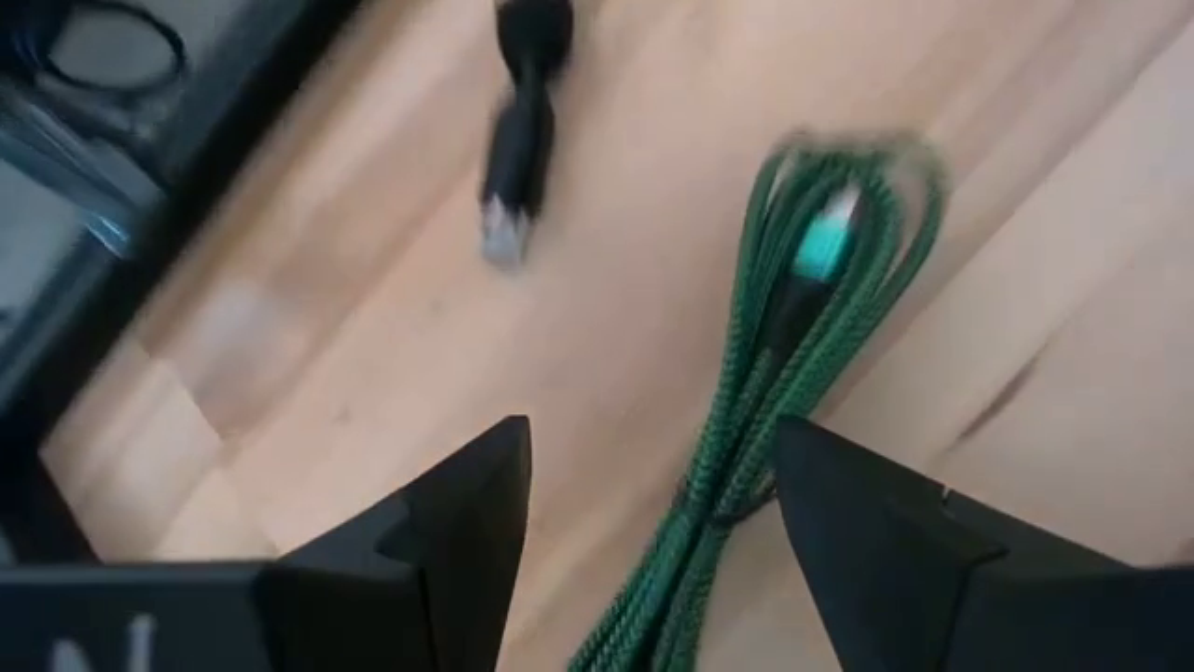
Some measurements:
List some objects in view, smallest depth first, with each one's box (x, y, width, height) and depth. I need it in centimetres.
1. green braided cable: [569, 136, 377, 536], 12.9 cm
2. black USB cable: [479, 0, 96, 269], 15.1 cm
3. black tray: [0, 0, 362, 562], 17.9 cm

